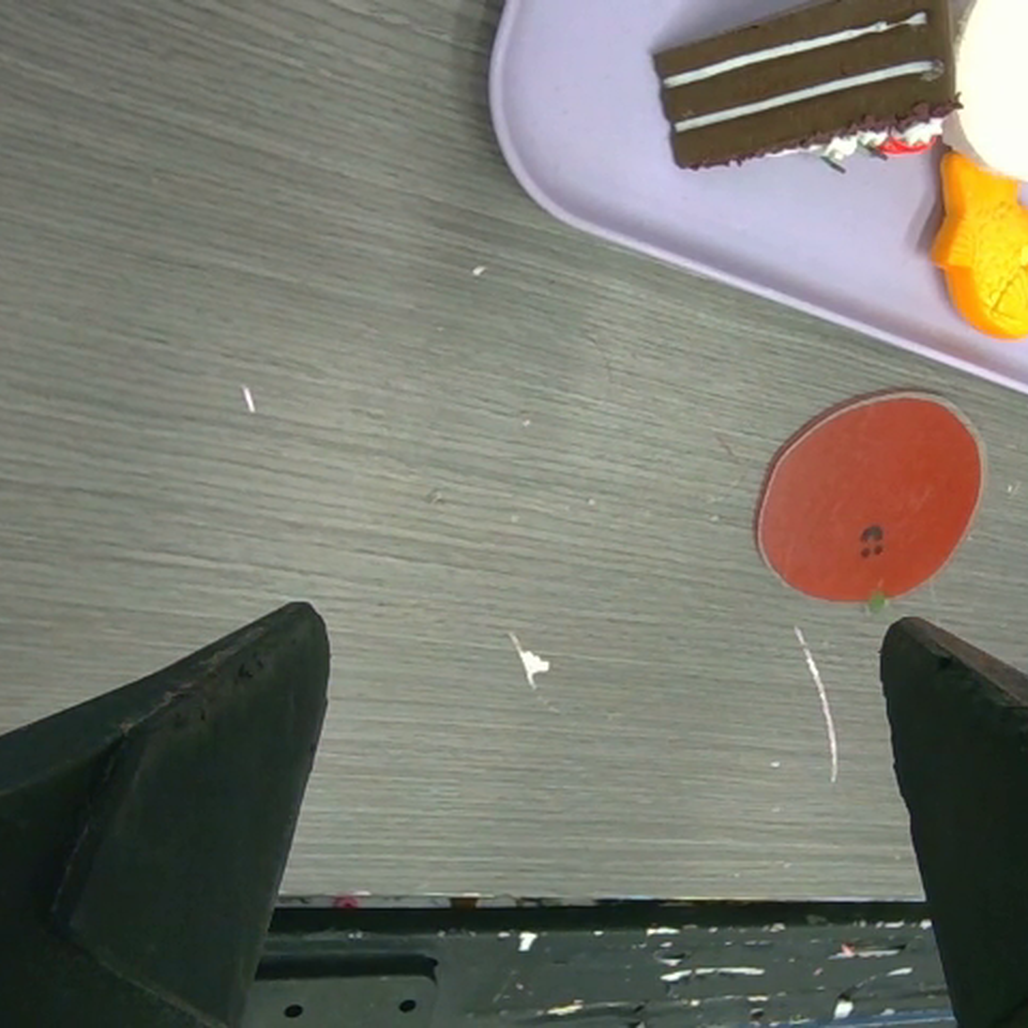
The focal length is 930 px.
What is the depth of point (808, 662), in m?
0.341
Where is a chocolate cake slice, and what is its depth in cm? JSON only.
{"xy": [825, 80], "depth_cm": 22.2}
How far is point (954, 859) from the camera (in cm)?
11.6
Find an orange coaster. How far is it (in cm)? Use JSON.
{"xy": [870, 497], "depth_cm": 31.8}
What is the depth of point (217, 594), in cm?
26.2
